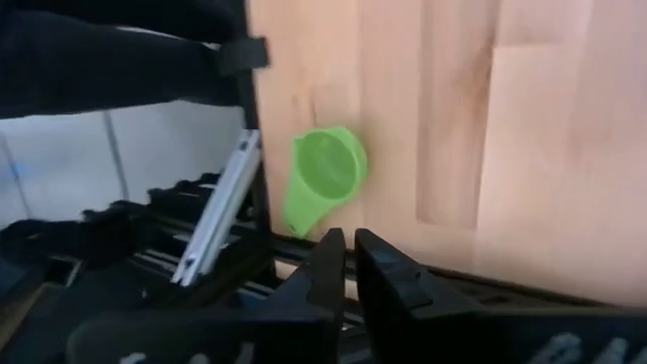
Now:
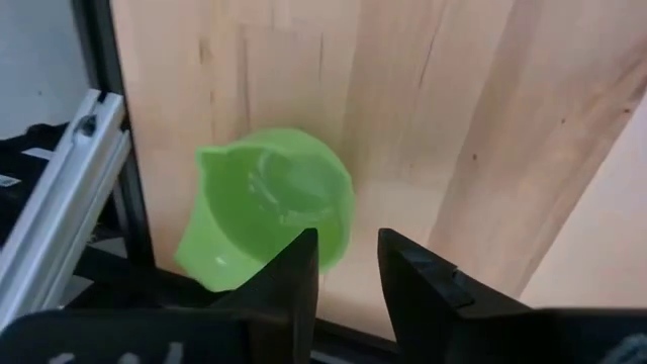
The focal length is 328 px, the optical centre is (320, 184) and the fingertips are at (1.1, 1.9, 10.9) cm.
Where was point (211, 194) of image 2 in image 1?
[299, 162]
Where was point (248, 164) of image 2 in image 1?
[317, 148]
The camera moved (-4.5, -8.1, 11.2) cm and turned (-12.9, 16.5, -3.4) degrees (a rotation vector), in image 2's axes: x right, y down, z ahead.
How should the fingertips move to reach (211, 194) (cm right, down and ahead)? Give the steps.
Match in image 1: (299, 162)
Lens distortion: small
Without the rotation = (299, 162) rotated by (12.9, -16.5, 3.4) degrees = (200, 76)
Disparity in y = 76 - 194 = -118 px
Pixels from centre = 76 - 184 = -108 px
Depth = (focal length * move down - pixels from centre * move ahead) / disparity = (328 * (-8.1) - (-108) * 11.2) / (-118) = (-2656.8 - (-1209.6)) / (-118) = -1447.2 / (-118) = 12.3 cm
Right of the camera = (x - centre x) * depth / focal length = (211 - 320) * 12.3 / 328 = -4.1 cm
Down from the camera = (y - centre y) * depth / focal length = (194 - 184) * 12.3 / 328 = 0.4 cm
From the fingertips = (right, down, depth) - fingertips = (-4.1, 0.4, 12.3) - (1.1, 1.9, 10.9) = (-5.2, -1.5, 1.4) cm
Would the fingertips close on that exact spot? no
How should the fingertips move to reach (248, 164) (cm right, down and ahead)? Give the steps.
Match in image 1: (317, 148)
Lens distortion: small
Without the rotation = (317, 148) rotated by (12.9, -16.5, 3.4) degrees = (221, 63)
Disparity in y = 63 - 164 = -101 px
Pixels from centre = 63 - 184 = -121 px
Depth = (focal length * move down - pixels from centre * move ahead) / disparity = (328 * (-8.1) - (-121) * 11.2) / (-101) = (-2656.8 - (-1355.2)) / (-101) = -1301.6 / (-101) = 12.9 cm
Right of the camera = (x - centre x) * depth / focal length = (248 - 320) * 12.9 / 328 = -2.8 cm
Down from the camera = (y - centre y) * depth / focal length = (164 - 184) * 12.9 / 328 = -0.8 cm
From the fingertips = (right, down, depth) - fingertips = (-2.8, -0.8, 12.9) - (1.1, 1.9, 10.9) = (-3.9, -2.7, 2.0) cm
Would the fingertips close on that exact spot? no
